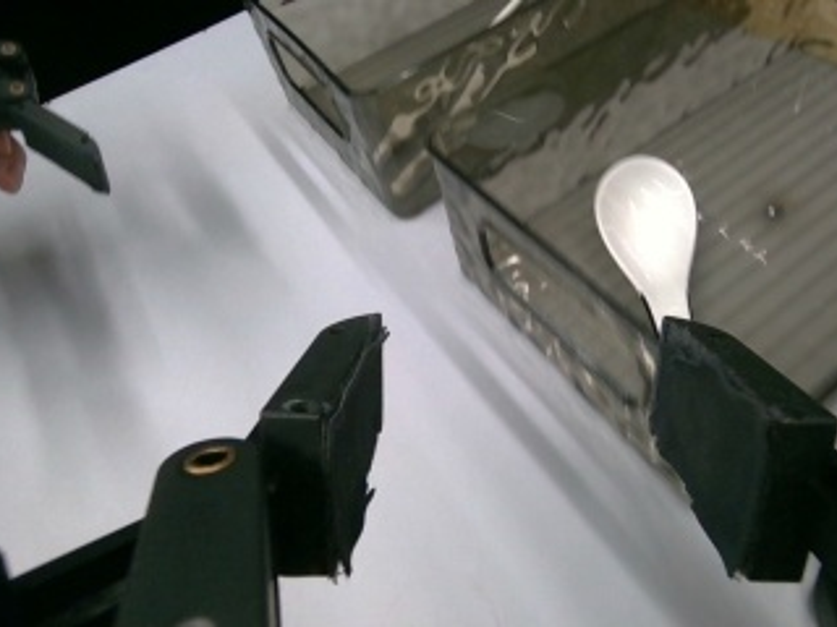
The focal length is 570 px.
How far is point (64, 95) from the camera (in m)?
0.428
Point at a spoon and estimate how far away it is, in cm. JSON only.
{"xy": [649, 228], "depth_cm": 24.4}
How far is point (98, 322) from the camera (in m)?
0.292
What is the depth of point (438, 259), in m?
0.276
